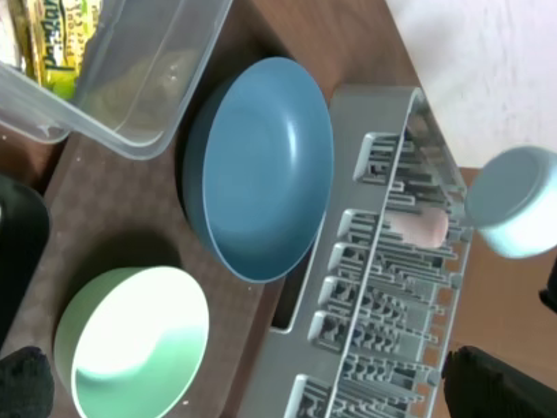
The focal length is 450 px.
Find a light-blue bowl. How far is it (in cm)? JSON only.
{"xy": [260, 150], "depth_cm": 44.8}
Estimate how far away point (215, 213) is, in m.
0.412
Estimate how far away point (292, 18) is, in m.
0.472
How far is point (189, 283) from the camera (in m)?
0.336
